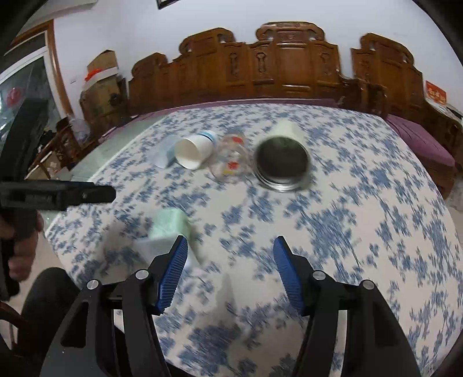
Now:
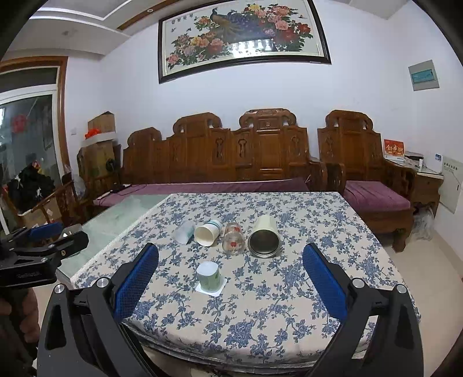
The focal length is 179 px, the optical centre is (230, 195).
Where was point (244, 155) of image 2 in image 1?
[263, 70]
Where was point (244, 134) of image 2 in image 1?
[262, 47]
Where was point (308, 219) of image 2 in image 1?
[349, 140]
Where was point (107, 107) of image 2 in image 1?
[106, 47]
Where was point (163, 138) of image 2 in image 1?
[170, 61]
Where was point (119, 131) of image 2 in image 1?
[122, 66]
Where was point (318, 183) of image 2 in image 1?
[355, 105]
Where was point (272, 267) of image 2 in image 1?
[294, 211]
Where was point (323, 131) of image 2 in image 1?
[357, 52]
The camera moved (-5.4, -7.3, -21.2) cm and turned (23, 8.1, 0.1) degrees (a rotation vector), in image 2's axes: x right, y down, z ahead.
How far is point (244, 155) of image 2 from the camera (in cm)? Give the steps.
Match in image 1: (263, 70)
Lens distortion: too large to triangulate
Depth ≈ 161.7 cm
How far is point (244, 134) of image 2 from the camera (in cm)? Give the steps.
Match in image 1: (262, 47)
Lens distortion: too large to triangulate
Depth ≈ 159.1 cm
